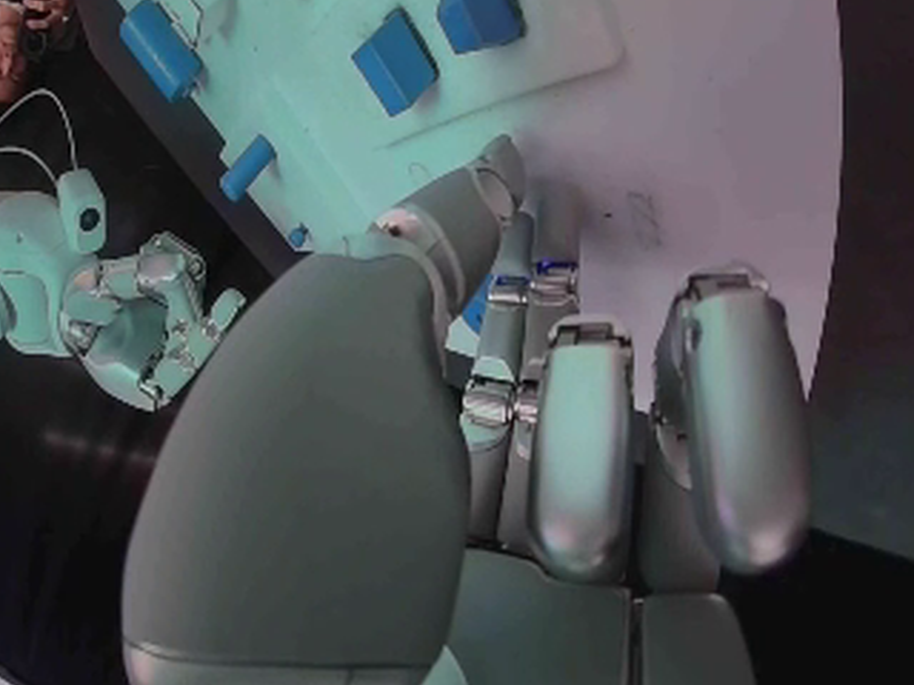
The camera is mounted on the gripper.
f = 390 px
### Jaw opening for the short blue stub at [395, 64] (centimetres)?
2.0

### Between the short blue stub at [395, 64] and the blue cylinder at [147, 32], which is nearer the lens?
short blue stub

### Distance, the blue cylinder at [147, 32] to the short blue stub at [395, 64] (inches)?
8.7

